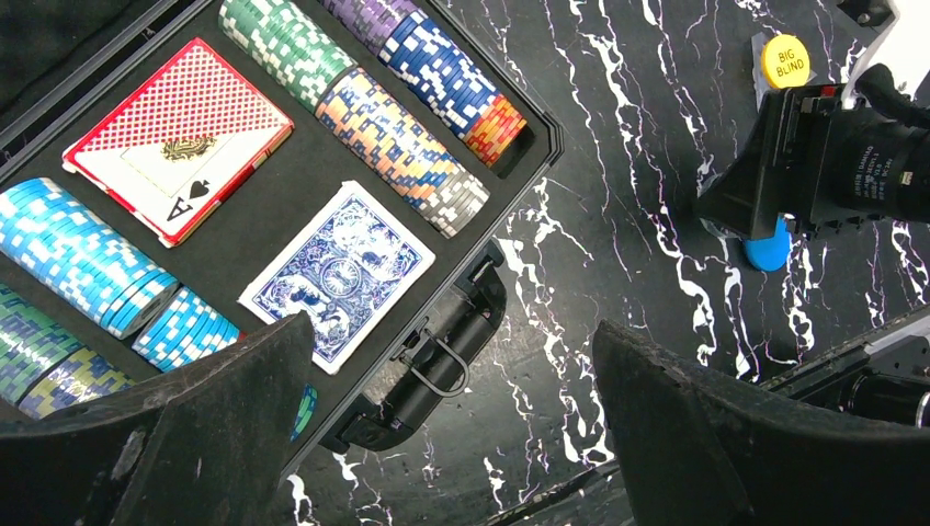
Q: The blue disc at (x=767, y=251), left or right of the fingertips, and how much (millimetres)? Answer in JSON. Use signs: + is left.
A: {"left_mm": -275}
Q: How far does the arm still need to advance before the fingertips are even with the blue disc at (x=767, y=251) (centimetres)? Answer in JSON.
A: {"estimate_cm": 19.3}
